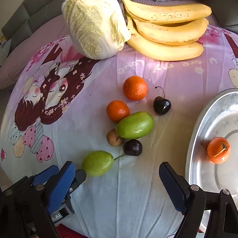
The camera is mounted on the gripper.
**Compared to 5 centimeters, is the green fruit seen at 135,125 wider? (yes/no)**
No.

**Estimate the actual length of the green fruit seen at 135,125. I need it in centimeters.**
5.4 centimeters.

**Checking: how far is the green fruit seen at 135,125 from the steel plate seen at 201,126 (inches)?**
3.6 inches.

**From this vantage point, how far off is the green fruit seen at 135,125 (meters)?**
0.158 meters.

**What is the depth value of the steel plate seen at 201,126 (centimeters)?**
13.0 centimeters.

